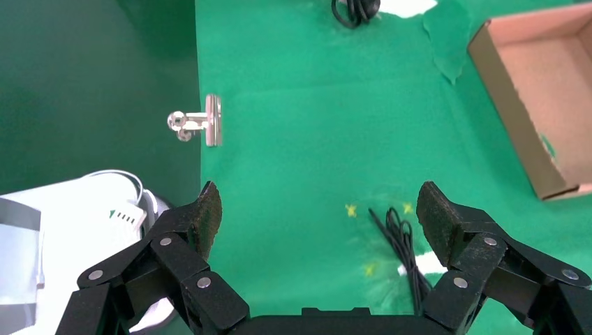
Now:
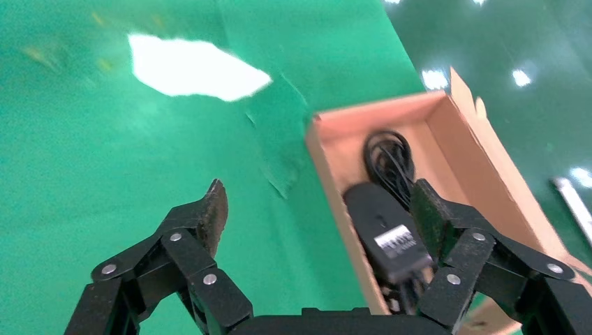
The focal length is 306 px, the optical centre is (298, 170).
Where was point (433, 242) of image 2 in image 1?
on the gripper
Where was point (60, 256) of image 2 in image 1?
[308, 102]
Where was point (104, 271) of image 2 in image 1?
on the gripper
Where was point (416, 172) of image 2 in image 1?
[566, 77]
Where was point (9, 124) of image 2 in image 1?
[266, 24]
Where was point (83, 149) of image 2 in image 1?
[312, 41]
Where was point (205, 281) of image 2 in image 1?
on the gripper
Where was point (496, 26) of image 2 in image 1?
out of view
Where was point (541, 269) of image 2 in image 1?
on the gripper
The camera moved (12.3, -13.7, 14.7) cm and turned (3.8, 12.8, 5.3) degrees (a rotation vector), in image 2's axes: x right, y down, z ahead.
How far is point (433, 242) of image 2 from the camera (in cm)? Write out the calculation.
In image 1: it moves with the camera, so can't triangulate
Depth by eye ≈ 12.5 cm
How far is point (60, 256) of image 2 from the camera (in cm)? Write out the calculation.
In image 1: (308, 102)
Lens distortion: small
Without the rotation = (308, 102) rotated by (-3.8, -12.8, -5.3) degrees = (234, 124)
Parallax in x = 234 - 60 = 174 px
Pixels from centre = 234 - 298 = -64 px
Depth = (focal length × move right - pixels from centre × move ahead) / parallax = (306 × 12.3 - (-64) × 14.7) / 174 = (3763.8 - (-940.8)) / 174 = 4704.6 / 174 = 27.0 cm
